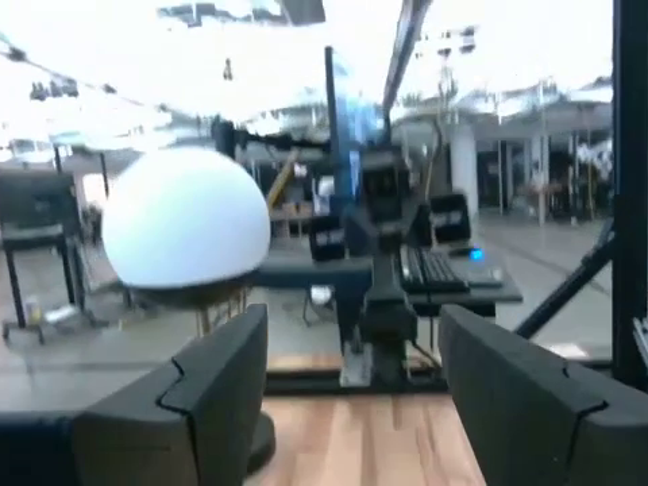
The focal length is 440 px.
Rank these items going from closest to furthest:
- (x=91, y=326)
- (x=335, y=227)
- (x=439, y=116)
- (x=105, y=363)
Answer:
1. (x=335, y=227)
2. (x=105, y=363)
3. (x=91, y=326)
4. (x=439, y=116)

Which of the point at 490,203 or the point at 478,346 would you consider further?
the point at 490,203

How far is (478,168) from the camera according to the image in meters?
4.38

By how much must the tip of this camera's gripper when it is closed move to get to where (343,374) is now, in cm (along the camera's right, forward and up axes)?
(2.5, 63.1, -20.3)

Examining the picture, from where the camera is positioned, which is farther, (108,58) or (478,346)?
(108,58)

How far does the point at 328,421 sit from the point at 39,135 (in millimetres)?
4884

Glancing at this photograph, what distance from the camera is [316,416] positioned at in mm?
652

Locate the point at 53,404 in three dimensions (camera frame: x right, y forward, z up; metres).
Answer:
(-1.703, 2.684, -1.015)

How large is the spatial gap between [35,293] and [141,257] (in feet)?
13.66

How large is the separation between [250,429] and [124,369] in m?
3.50

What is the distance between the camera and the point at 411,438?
579 millimetres

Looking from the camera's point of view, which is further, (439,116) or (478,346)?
(439,116)

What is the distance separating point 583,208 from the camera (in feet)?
14.21

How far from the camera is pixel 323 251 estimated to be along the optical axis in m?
0.56

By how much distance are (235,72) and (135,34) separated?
3.327 feet

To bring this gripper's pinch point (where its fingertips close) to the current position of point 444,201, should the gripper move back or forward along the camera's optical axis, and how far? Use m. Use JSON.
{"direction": "forward", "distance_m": 0.410}

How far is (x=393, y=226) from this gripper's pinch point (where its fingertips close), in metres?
0.41

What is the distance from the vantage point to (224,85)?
166.06 inches

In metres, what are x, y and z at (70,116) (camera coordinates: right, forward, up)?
(-2.535, 4.311, 1.264)

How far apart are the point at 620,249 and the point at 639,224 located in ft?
0.13

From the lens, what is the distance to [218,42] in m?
4.12

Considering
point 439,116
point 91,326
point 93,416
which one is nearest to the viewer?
point 93,416

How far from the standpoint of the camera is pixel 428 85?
14.002 feet

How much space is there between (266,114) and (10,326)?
3.16m

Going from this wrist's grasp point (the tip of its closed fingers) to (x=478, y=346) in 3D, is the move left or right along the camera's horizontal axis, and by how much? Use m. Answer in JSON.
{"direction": "right", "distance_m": 0.022}

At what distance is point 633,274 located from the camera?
624mm

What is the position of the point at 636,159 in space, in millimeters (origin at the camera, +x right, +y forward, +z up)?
(405, 570, 108)
